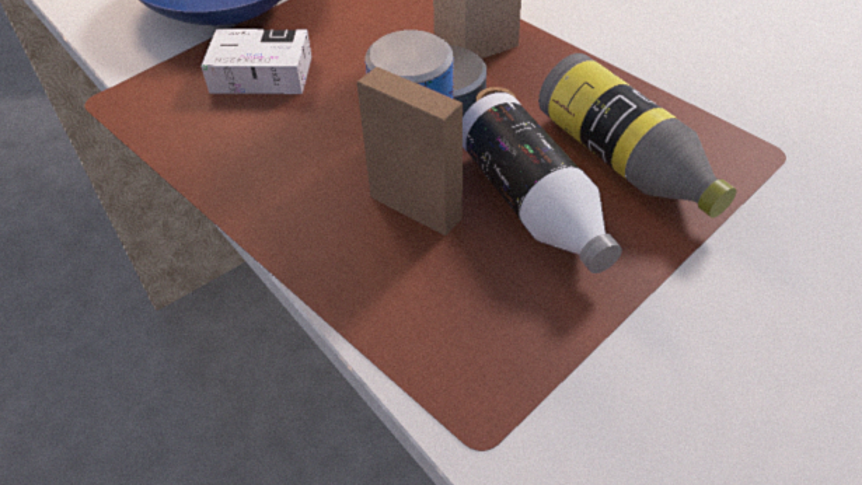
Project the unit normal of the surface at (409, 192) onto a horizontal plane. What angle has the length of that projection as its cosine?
0 deg
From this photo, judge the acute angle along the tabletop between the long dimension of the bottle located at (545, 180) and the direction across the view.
64 deg
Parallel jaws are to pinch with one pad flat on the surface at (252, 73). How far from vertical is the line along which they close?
88 deg
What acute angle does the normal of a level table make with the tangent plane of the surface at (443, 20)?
0 deg
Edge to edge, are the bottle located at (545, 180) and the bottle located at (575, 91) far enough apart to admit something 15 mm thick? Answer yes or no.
Yes
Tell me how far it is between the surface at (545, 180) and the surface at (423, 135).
104 mm
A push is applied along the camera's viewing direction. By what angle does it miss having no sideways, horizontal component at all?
42 deg
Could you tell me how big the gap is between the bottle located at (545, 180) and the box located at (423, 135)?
32 mm
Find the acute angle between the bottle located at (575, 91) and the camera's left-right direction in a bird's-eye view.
56 deg
